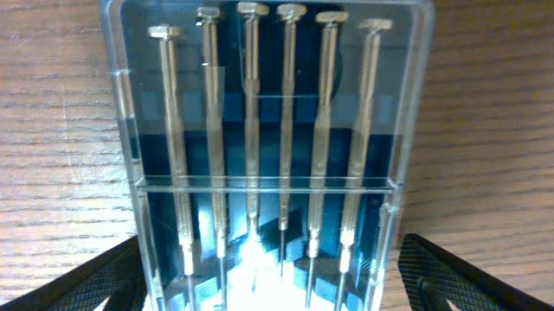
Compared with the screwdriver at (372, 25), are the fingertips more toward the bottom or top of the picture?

Bottom.

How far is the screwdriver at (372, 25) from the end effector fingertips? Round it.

Approx. 3 in.

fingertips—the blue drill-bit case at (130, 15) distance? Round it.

Approx. 3 in.

